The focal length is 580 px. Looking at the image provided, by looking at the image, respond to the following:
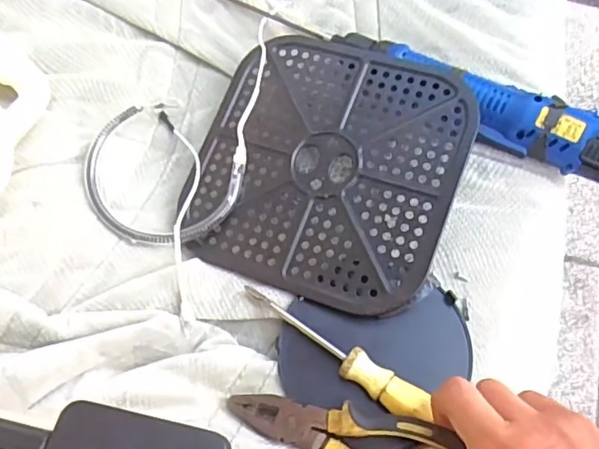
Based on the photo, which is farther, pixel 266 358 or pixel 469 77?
pixel 469 77

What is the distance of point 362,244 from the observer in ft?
1.486

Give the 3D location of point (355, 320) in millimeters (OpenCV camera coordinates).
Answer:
(44, 75, 447)

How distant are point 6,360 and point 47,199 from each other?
0.428 ft

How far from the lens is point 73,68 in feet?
1.698

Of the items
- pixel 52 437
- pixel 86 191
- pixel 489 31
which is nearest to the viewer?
pixel 52 437

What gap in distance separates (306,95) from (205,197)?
12.4cm

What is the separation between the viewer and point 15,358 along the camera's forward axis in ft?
1.315

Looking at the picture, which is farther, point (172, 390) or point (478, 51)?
point (478, 51)

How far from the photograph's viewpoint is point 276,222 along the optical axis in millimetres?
477

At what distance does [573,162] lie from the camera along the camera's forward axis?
1.510 ft

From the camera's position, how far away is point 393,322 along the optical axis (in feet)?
1.467

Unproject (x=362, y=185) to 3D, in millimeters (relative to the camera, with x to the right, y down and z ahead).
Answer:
(52, -32, 466)

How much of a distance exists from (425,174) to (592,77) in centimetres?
66.3

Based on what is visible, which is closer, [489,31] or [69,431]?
[69,431]

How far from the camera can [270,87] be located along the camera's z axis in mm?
509

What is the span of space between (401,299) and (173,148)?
0.814 feet

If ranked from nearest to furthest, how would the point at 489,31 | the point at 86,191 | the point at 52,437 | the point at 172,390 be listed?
1. the point at 52,437
2. the point at 172,390
3. the point at 86,191
4. the point at 489,31

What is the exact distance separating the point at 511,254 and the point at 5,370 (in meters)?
0.383

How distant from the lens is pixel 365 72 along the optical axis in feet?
1.620

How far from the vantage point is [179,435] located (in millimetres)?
252

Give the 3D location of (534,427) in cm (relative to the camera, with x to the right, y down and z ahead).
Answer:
(12.8, 11.1, 30.8)

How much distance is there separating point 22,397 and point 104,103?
0.853 feet
